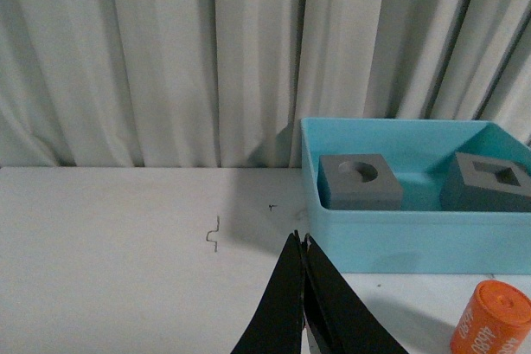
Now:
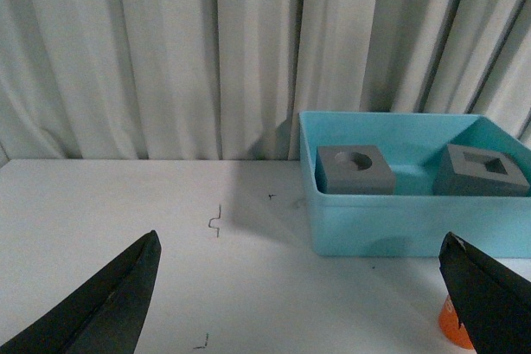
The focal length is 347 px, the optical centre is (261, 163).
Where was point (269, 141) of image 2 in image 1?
[270, 148]
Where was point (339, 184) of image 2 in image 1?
[343, 197]
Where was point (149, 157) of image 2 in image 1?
[144, 164]
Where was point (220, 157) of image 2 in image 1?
[219, 165]
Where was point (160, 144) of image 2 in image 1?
[156, 151]
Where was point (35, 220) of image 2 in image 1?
[25, 232]
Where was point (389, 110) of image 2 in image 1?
[395, 115]
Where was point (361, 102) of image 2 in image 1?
[365, 107]
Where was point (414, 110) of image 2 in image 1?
[421, 114]
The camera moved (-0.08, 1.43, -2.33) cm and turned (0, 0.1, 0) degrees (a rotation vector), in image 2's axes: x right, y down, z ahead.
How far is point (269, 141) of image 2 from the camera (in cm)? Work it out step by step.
Same point in image 1: (270, 148)
Lens distortion: small
With the camera's turn undone = (270, 148) rotated by (0, -0.1, 0) degrees = (269, 148)
Parallax in y = 148 - 141 = 7 px, too small to triangulate
Depth: about 62.0 cm
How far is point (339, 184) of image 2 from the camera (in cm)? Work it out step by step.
Same point in image 1: (343, 197)
Lens distortion: small
With the camera's turn undone = (343, 197) rotated by (0, -0.1, 0) degrees = (342, 197)
Parallax in y = 197 - 184 = 13 px
Pixels from centre = 197 - 163 = 34 px
Depth = (focal length * move down - pixels from centre * move ahead) / parallax = (347 * 1.43 - 34 * (-2.33)) / 13 = (496.21 - (-79.22)) / 13 = 575.43 / 13 = 44.3 cm
